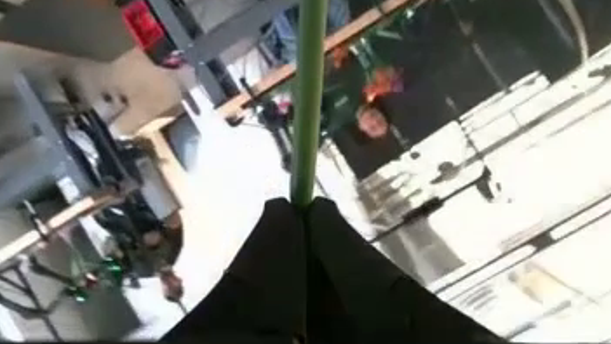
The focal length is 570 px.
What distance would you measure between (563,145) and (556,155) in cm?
8.1

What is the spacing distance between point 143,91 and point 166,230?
4.863 feet

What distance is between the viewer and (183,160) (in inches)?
160.11

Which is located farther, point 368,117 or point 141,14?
point 368,117

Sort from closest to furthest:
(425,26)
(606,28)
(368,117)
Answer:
(606,28)
(425,26)
(368,117)

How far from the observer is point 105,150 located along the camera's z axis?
3.49 metres

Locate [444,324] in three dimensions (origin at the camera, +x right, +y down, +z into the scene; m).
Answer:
(0.015, 0.017, 0.065)

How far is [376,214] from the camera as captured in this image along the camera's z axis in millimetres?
3869

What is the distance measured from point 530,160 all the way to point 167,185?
2518 mm

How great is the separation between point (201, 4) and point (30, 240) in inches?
62.61

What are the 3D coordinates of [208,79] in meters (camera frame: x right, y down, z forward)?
(-0.478, -0.454, 2.690)

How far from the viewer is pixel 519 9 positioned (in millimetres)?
2631

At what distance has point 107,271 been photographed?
3519 millimetres

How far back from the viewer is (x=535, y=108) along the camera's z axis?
385.6 cm

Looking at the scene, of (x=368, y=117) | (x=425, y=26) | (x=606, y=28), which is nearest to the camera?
(x=606, y=28)

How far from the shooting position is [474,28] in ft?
9.30

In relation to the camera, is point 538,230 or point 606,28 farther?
point 538,230

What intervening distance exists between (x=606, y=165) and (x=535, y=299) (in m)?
1.00

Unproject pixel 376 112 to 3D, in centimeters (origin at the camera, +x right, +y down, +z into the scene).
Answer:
(40.1, -35.0, 328.8)

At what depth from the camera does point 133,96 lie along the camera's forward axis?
462.8cm

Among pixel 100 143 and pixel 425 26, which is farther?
pixel 100 143

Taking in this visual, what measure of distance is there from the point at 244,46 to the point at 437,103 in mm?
1092

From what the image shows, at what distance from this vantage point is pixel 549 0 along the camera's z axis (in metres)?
2.50
